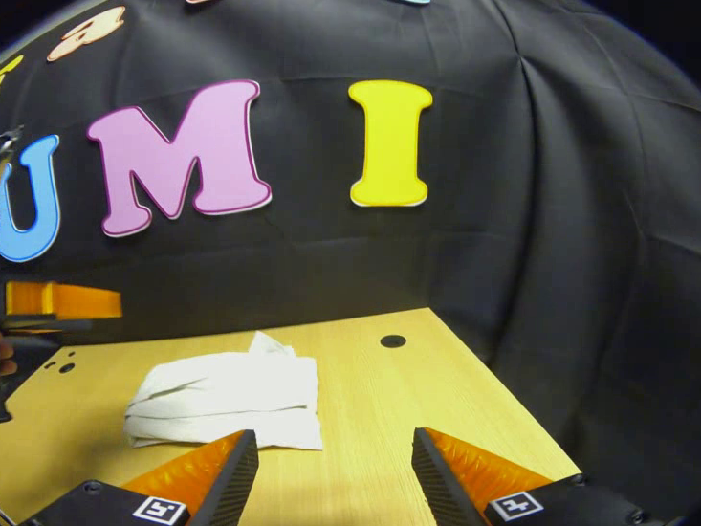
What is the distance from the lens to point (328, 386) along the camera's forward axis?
19.24 inches

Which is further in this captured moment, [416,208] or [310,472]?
[416,208]

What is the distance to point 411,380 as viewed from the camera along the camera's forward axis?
0.49m

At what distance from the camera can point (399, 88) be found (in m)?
0.53

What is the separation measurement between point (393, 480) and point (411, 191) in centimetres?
57.8

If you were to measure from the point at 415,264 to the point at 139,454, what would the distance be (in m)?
0.70

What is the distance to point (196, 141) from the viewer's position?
1.594ft

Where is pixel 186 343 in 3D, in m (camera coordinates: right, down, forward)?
(-0.404, 0.217, 0.651)

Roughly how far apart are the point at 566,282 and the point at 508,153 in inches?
13.77

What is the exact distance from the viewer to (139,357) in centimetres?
58.8

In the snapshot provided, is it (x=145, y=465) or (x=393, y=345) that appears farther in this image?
(x=393, y=345)

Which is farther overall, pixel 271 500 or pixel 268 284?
pixel 268 284

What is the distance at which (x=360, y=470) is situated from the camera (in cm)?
30.7

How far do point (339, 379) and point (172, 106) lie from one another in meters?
0.67

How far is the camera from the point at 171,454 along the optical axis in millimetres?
314

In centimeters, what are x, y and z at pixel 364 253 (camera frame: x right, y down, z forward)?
(3.1, -2.3, 65.9)

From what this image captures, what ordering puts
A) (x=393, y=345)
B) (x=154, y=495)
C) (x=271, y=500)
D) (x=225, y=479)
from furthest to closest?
(x=393, y=345), (x=271, y=500), (x=225, y=479), (x=154, y=495)

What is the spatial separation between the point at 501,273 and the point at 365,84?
568mm

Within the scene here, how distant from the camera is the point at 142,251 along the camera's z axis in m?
0.54

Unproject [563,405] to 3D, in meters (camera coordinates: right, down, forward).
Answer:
(0.556, 0.375, 0.558)

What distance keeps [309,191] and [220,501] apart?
569mm

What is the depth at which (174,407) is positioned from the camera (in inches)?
15.42

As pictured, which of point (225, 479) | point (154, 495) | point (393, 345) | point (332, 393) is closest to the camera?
point (154, 495)
